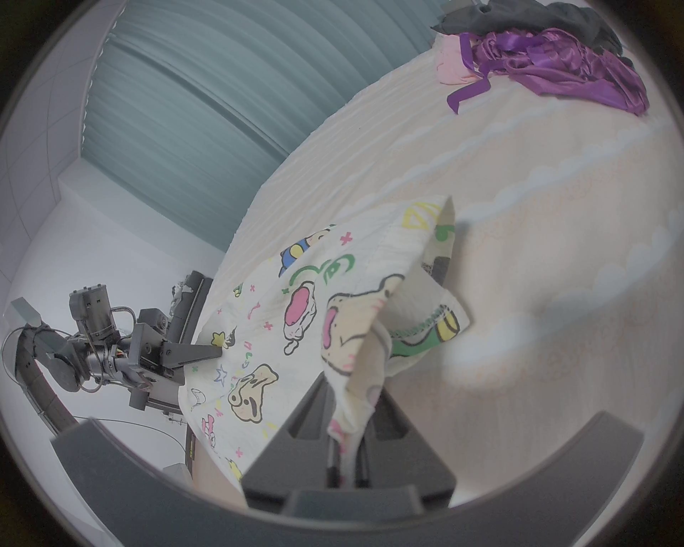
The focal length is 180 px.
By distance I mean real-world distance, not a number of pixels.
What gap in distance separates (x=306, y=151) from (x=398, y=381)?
0.820 metres

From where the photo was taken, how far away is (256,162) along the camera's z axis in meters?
1.316

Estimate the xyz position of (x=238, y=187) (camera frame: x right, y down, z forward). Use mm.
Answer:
(-956, -805, 1488)

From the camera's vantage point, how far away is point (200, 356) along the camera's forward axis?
0.166 meters

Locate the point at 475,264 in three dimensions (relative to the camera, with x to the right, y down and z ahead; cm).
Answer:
(7.4, -0.5, 8.9)

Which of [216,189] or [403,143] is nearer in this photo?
[403,143]

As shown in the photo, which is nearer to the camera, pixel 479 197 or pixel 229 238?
pixel 479 197

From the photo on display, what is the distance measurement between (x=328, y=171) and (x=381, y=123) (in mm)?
138

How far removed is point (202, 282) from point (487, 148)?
253.5cm

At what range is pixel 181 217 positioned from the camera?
1710 millimetres

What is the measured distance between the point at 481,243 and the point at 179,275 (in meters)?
2.794

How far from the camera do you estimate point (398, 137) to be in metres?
0.208

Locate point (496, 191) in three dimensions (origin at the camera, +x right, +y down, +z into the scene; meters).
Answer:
(0.102, -0.054, 0.093)

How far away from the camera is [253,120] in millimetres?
1042

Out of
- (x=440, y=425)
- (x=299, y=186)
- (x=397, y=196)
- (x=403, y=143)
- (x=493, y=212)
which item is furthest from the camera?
(x=299, y=186)

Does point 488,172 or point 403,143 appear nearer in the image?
point 488,172

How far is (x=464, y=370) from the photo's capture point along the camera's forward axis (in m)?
0.071

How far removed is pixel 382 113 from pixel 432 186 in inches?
12.62

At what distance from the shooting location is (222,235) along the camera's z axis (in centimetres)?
199.3

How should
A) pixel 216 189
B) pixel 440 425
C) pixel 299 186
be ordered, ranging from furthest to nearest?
pixel 216 189
pixel 299 186
pixel 440 425

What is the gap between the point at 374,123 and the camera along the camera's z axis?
0.994ft

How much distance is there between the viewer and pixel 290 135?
3.847 feet

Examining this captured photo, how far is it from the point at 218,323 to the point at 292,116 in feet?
4.861
